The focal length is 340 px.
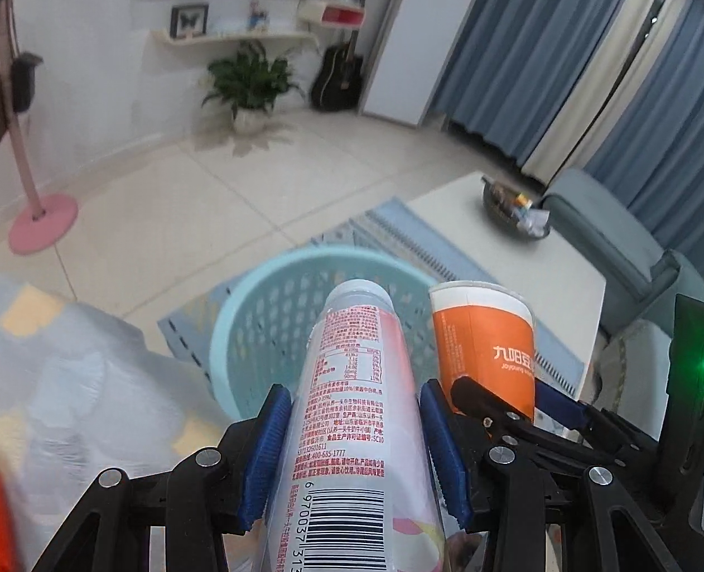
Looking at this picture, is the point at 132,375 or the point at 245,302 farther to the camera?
the point at 245,302

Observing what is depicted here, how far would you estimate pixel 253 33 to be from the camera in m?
1.353

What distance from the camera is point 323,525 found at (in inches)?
2.40

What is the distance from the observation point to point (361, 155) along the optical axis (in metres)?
1.903

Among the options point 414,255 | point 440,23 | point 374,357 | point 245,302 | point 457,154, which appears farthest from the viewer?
point 457,154

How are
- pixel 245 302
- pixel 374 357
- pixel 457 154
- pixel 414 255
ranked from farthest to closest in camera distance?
pixel 457 154
pixel 414 255
pixel 245 302
pixel 374 357

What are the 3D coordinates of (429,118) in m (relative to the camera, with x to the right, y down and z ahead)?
(0.626, -1.377, 2.530)

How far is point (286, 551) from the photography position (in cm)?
5.7

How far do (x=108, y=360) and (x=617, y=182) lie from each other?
9.141ft

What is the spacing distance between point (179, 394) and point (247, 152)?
1.716 meters

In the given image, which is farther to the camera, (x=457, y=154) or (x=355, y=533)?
(x=457, y=154)

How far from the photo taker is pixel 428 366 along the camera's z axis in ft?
1.306

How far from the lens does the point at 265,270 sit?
31.5cm

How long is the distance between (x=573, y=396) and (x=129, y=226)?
154.5 cm

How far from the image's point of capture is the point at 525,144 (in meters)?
2.199

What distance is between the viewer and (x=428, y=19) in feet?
5.675

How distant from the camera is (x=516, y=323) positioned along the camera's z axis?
20.7cm

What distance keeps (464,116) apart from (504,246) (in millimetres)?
1939

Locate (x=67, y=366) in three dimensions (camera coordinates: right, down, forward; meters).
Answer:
(-0.149, 0.039, 0.130)

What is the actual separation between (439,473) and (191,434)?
11.5cm

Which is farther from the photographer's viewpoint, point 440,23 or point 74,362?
point 440,23

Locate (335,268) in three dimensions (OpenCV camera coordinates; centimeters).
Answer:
(-1.8, -1.9, 37.0)

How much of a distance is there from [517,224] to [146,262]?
1.221 m
